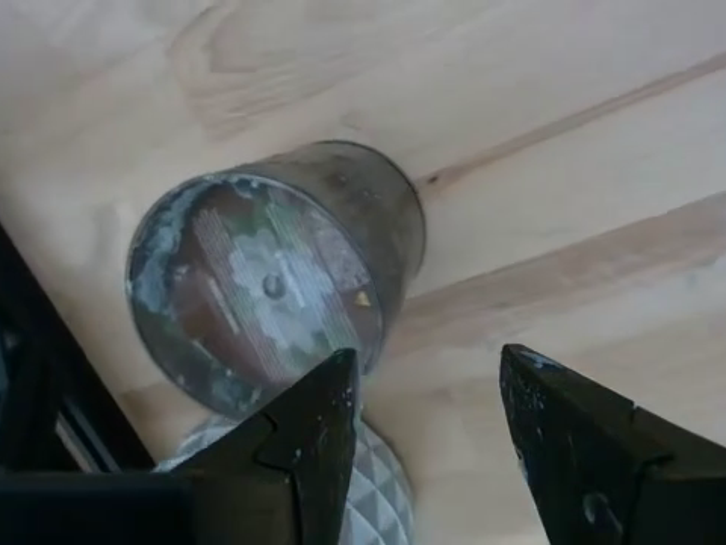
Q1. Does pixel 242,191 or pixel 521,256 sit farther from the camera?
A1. pixel 521,256

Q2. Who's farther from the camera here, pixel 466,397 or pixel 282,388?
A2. pixel 466,397

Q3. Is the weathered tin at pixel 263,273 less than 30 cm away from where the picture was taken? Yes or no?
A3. Yes

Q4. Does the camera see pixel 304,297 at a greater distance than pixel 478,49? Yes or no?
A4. No

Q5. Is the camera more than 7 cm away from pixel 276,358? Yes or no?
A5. Yes

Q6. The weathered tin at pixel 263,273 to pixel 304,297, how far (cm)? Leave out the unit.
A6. 1.4

